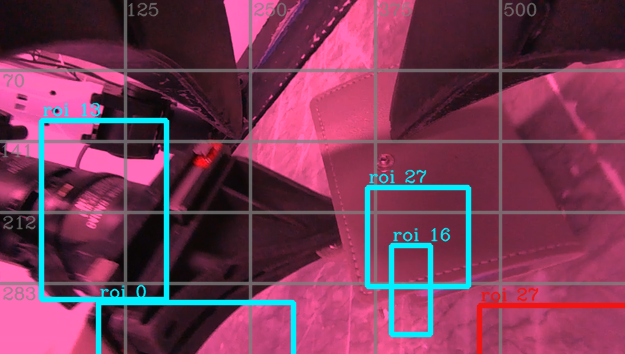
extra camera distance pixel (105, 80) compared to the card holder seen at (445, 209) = 26.3 cm
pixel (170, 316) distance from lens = 13.5 cm
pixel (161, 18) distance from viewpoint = 6.4 cm
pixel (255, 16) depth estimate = 45.7 cm
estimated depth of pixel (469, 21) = 8.1 cm
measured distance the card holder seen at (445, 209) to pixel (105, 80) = 40.4 cm
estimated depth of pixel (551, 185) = 13.8 cm
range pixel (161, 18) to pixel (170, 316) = 11.3 cm
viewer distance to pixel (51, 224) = 15.6 cm
